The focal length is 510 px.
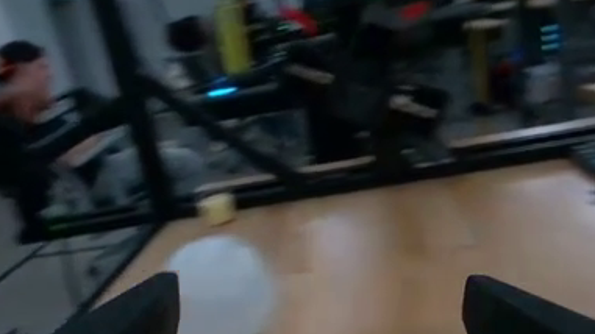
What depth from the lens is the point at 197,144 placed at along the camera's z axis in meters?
0.838

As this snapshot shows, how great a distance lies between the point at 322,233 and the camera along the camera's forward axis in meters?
0.630

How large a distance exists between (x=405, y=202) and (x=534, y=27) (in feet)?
7.504

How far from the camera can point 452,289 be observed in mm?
451

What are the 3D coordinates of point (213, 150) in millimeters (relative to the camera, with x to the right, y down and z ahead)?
(-135, -25, 806)

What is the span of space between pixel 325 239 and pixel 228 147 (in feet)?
0.820

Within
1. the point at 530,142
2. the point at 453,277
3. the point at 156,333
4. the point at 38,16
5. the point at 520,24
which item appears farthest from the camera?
the point at 38,16

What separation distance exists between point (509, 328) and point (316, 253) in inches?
19.46

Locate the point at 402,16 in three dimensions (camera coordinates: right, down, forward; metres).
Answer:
(0.113, -0.163, 0.572)

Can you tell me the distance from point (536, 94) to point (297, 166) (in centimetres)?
207.8

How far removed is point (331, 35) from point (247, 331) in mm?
456

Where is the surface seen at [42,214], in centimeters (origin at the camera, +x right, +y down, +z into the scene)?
(-44.3, 8.2, 85.6)

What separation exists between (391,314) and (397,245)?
13.4cm

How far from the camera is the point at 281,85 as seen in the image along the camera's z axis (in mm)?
591

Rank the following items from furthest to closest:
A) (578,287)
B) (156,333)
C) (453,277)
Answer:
(453,277)
(578,287)
(156,333)

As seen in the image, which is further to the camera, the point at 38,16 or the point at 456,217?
the point at 38,16

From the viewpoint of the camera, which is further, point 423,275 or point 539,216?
point 539,216

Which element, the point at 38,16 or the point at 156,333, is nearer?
the point at 156,333

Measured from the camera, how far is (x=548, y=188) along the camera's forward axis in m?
0.625

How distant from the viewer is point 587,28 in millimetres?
2304

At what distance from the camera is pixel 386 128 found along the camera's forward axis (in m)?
0.596

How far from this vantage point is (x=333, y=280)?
0.509 m

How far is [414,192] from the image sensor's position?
70.6cm
